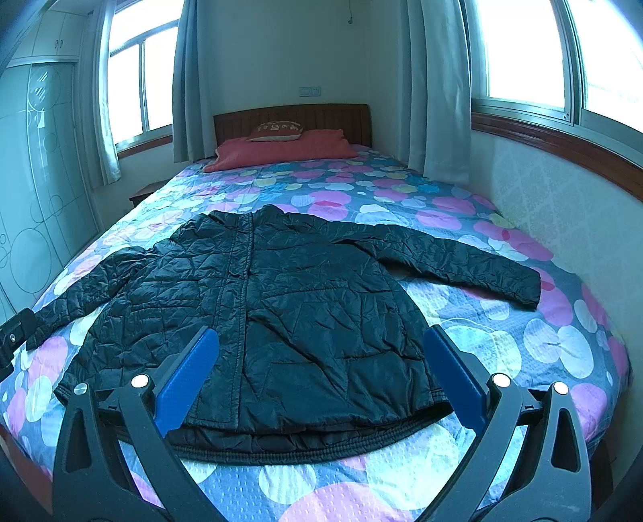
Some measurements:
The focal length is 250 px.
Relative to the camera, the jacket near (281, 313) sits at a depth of 0.331 metres.
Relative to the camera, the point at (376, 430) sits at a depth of 0.196 metres.
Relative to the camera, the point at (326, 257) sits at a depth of 0.452 metres.
